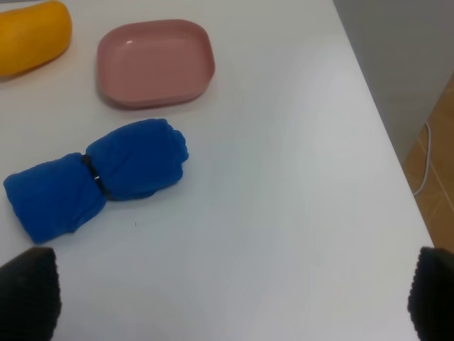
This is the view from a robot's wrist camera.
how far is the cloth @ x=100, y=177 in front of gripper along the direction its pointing About 26.1 centimetres along the axis.
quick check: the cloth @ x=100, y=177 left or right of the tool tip Should be left.
